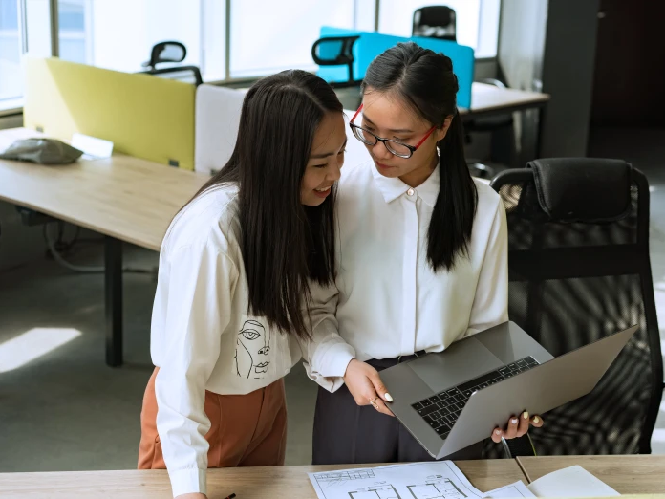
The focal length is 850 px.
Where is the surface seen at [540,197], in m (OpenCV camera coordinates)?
(0.46, -0.11, 1.86)

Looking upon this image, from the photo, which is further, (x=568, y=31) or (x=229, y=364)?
(x=568, y=31)

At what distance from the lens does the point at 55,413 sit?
309 cm

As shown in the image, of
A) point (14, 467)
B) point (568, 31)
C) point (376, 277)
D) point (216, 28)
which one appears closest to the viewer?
point (376, 277)

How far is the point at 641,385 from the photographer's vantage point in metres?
1.95

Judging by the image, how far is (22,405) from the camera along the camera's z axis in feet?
10.3

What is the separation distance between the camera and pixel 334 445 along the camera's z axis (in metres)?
1.63

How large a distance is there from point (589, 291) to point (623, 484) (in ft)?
1.90

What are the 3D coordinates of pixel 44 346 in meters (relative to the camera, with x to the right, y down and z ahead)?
(-1.20, 0.41, 3.58)

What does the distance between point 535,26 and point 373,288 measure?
5.60 m

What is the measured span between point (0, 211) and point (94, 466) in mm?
2059

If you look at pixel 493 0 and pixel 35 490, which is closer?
pixel 35 490

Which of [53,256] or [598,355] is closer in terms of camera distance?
[598,355]

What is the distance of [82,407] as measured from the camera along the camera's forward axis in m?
3.13

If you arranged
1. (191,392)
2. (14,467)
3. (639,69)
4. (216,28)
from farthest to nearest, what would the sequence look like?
(639,69) > (216,28) > (14,467) > (191,392)

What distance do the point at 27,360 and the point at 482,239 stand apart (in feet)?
8.03

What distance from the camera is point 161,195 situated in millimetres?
3373

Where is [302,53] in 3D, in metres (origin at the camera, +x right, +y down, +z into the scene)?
(-0.22, -1.44, 6.24)

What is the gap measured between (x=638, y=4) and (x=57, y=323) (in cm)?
686

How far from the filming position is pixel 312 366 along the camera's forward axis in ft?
5.05

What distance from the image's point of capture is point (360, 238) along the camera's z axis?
1.54 metres

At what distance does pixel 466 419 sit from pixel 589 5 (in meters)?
5.93

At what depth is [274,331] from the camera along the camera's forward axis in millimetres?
1427
